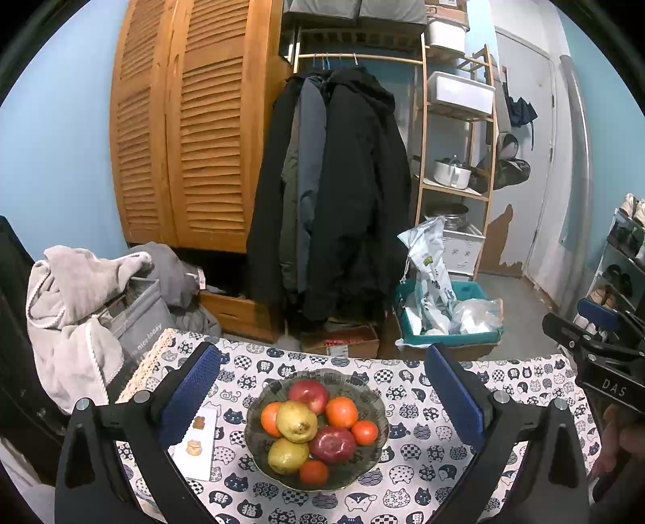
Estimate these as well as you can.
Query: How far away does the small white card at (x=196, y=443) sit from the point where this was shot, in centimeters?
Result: 32 cm from the camera.
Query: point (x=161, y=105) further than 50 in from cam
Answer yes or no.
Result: no
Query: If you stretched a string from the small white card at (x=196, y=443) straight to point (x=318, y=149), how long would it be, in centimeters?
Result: It comes to 71 cm.
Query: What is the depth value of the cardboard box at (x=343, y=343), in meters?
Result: The camera is 0.89 m from the cardboard box at (x=343, y=343).
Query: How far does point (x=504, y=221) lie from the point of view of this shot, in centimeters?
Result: That's 144 cm.
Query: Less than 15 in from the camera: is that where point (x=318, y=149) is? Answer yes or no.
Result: no
